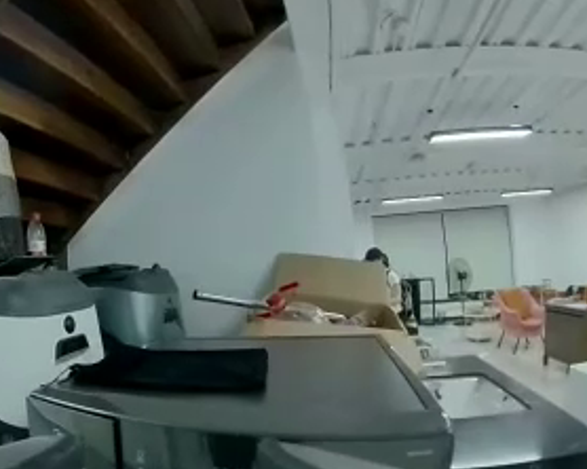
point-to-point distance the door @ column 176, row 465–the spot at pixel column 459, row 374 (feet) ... 4.5
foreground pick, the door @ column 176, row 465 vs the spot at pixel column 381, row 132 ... door @ column 176, row 465
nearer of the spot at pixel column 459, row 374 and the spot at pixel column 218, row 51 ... spot at pixel column 459, row 374
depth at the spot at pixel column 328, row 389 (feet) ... 1.4
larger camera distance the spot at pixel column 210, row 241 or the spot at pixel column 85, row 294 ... spot at pixel column 210, row 241
